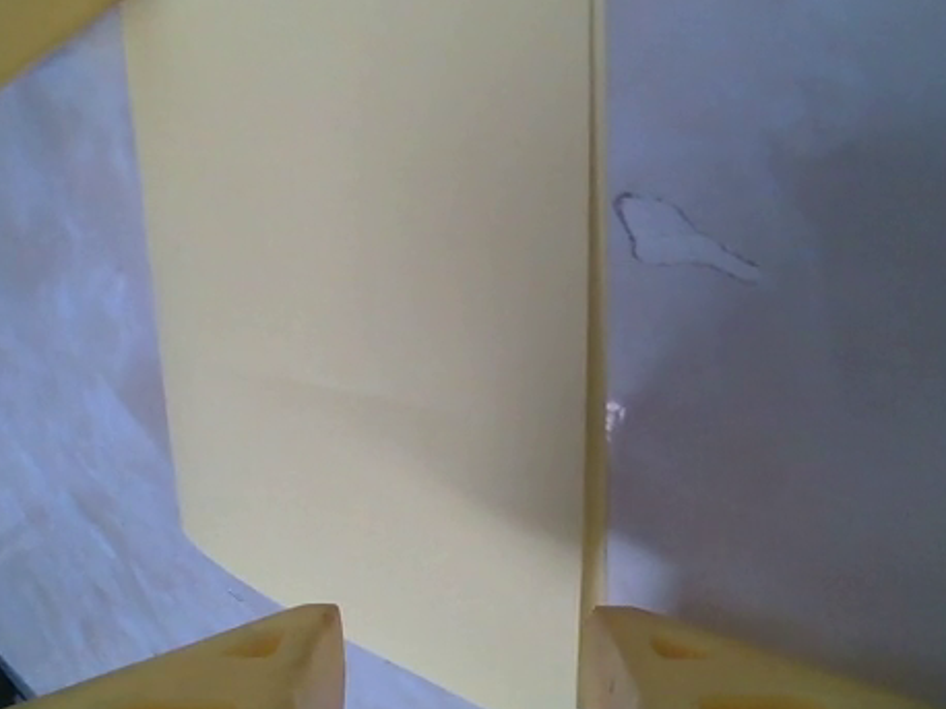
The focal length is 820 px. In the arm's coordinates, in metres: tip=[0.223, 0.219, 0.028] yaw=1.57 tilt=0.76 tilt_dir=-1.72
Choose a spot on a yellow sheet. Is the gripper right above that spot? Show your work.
Yellow sheet: at (360, 21)
Going straight down, the gripper lands at: (564, 575)
Error right in the picture ≈ -0.035 m
Error up in the picture ≈ 0.068 m
Picture right, in the arm's axes = (cos(yaw), sin(yaw)) = (cos(1.57), sin(1.57)) = (0.001, 1.000)
Picture up, in the arm's axes = (-sin(yaw), cos(yaw)) = (-1.000, 0.001)
Move = error right · picture right + error up · picture up = -0.035 · (0.001, 1.000) + 0.068 · (-1.000, 0.001) = (-0.068, -0.035) m
Goal = tip + move = (0.223, 0.219) + (-0.068, -0.035) = (0.155, 0.184) m
Distance to move = √((-0.068)² + (-0.035)²) = 0.076 m
Lined up (within 0.02 m)? 0.076 ≥ 0.02, so no
